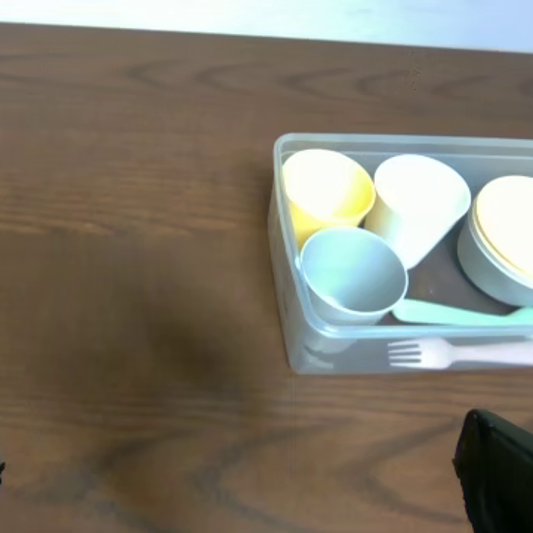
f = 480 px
gripper pushed 7 in where it points... still short of the fork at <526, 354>?
1) No
2) Yes
=> 2)
gripper pushed 9 in where it points... still short of the yellow cup at <327, 184>?
1) No
2) Yes
=> 2)
what's the side-to-side gap from the fingers to the fork
1) left: 9.7 in
2) right: 9.7 in
=> 2)
left or right to line up w/ the yellow cup at <327, 184>?
1) left
2) right
=> 2)
